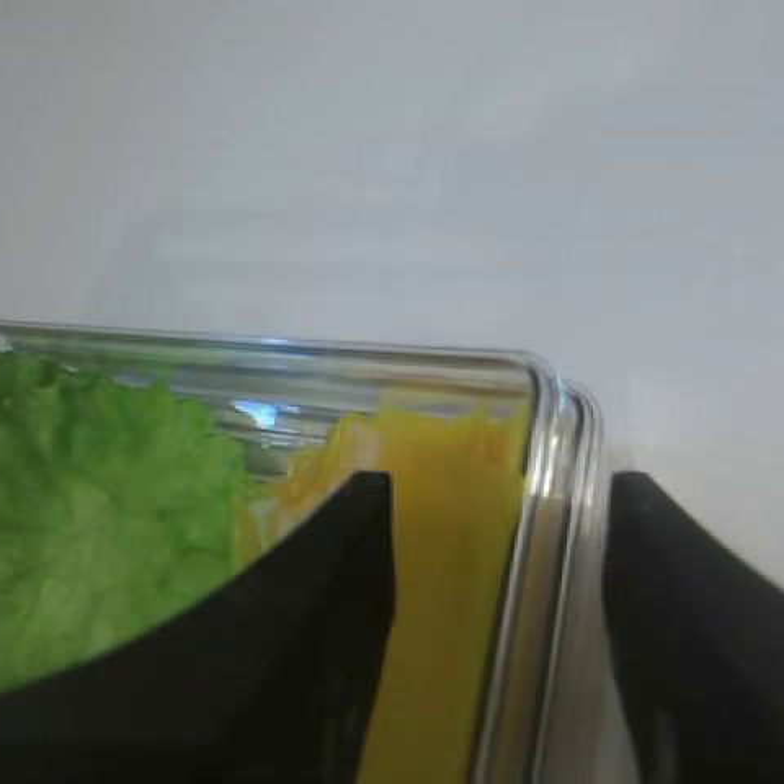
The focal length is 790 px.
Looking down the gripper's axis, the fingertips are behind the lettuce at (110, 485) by ten centimetres.
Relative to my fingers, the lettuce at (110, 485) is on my left.
